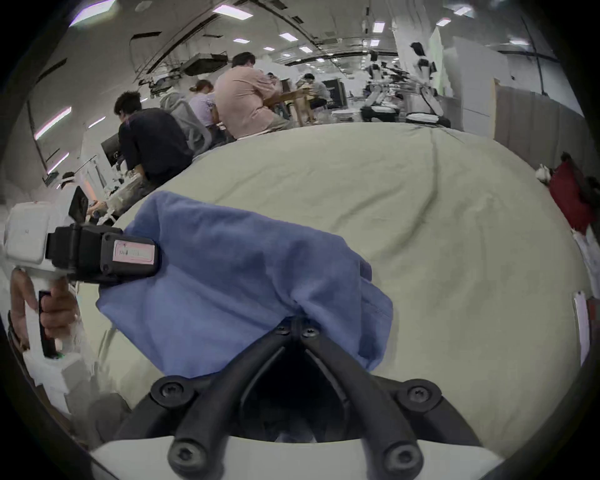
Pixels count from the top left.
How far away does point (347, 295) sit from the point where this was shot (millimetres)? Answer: 108 millimetres
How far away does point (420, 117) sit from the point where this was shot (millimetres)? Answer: 1755 millimetres
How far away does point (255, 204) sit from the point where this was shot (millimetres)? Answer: 295 millimetres
